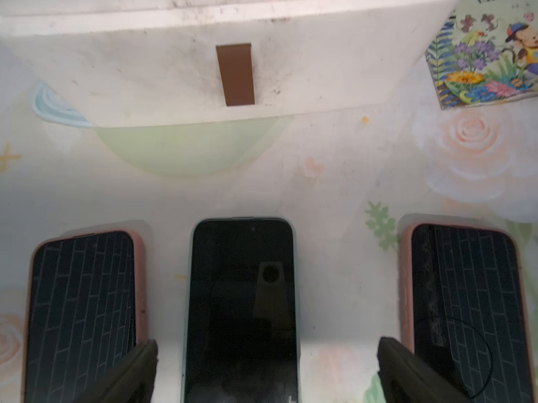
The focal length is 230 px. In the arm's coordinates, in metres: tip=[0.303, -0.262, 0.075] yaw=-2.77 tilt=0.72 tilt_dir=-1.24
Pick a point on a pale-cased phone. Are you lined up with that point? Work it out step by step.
Pale-cased phone: pixel (241, 305)
Going straight down, the gripper lands at: (264, 318)
Error right in the image: about -0.015 m
Error up in the image: about 0.008 m
Image right, in the arm's axes = (cos(yaw), sin(yaw)) = (cos(-2.77), sin(-2.77)) = (-0.932, -0.363)
Image up, in the arm's axes = (-sin(yaw), cos(yaw)) = (0.363, -0.932)
Move = error right * image right + error up * image up = -0.015 * (-0.932, -0.363) + 0.008 * (0.363, -0.932) = (0.017, -0.002) m
Goal = tip + move = (0.303, -0.262) + (0.017, -0.002) = (0.320, -0.264) m
Distance to move = sqrt(0.017^2 + (-0.002)^2) = 0.017 m
Lined up (within 0.02 m)? 0.017 < 0.02, so yes
